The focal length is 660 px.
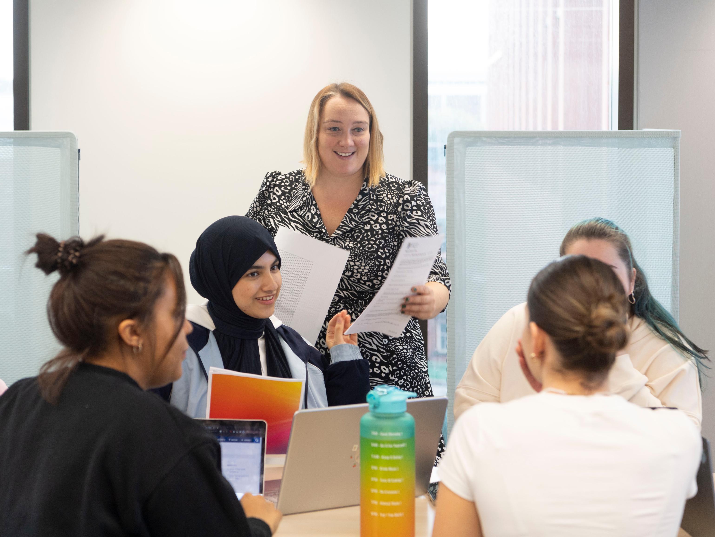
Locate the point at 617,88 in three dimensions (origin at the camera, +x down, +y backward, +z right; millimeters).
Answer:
(-910, -3339, 1316)

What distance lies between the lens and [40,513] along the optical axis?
2.83 ft

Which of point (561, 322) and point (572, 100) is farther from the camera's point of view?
point (572, 100)

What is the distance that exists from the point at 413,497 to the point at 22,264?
203 cm

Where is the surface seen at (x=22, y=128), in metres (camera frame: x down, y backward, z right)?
(-0.69, -3.21, -1.64)

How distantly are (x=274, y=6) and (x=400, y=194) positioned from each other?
60.9 inches

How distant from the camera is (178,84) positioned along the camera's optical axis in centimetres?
324

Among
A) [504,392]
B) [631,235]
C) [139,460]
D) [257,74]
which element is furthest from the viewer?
[257,74]

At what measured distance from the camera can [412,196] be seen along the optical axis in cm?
222

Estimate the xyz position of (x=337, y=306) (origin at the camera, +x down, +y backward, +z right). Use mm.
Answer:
(127, -2209, -68)

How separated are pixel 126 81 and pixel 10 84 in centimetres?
59

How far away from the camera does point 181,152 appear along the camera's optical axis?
3.25 meters

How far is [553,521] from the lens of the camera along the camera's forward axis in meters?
0.90

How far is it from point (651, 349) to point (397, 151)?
185 centimetres

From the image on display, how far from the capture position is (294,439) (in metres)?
1.22

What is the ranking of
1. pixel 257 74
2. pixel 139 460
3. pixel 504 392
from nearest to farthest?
pixel 139 460 < pixel 504 392 < pixel 257 74

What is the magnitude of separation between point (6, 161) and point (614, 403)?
2.49 metres

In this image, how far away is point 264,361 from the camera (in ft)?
6.12

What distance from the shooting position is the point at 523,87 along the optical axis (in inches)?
133

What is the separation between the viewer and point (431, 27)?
3.32m

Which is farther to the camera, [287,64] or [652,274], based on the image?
[287,64]

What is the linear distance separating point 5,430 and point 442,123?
2.75m
